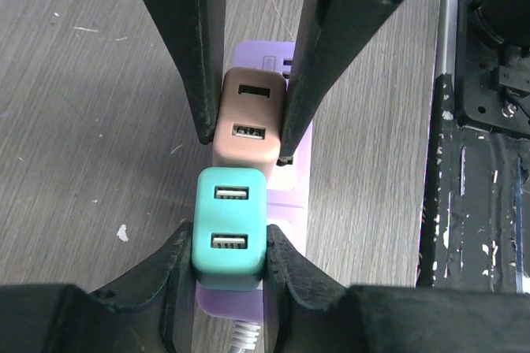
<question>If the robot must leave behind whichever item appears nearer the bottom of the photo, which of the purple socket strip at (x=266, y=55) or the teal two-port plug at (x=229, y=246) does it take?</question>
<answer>the purple socket strip</answer>
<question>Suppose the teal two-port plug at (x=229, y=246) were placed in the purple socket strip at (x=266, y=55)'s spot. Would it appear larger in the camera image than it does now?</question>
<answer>no</answer>
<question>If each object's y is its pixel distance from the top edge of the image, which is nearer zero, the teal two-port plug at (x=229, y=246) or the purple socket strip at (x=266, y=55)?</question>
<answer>the purple socket strip</answer>
